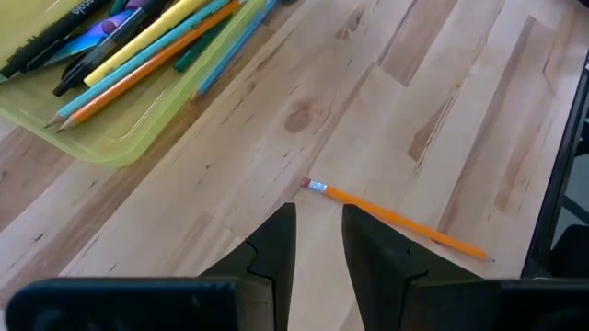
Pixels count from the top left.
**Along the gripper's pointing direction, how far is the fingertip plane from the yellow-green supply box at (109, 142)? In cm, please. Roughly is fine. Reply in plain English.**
The approach-axis offset between the TCP and the yellow-green supply box at (109, 142) is 11 cm.

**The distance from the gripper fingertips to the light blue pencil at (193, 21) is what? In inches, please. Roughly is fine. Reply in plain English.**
Distance from the claw tips to the light blue pencil at (193, 21) is estimated at 8 in.

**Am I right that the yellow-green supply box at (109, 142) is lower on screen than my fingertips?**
No.

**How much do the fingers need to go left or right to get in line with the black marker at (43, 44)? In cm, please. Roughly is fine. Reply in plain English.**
To be in line with the black marker at (43, 44), the fingertips should slide 19 cm to the left.

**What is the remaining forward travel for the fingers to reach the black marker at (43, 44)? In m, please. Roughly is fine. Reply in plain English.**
The along-axis distance from the fingertips to the black marker at (43, 44) works out to 0.13 m.

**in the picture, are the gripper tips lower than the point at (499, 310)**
No.

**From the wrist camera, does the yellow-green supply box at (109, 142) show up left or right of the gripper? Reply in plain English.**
The side of the gripper that the yellow-green supply box at (109, 142) is on is the left.

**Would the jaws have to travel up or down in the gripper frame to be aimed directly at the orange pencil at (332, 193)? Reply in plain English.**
In gripper coordinates, the vertical direction toward the orange pencil at (332, 193) is down.

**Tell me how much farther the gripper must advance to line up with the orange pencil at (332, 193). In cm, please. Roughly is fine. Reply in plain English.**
The axial distance from the jaws to the orange pencil at (332, 193) is 13 cm.

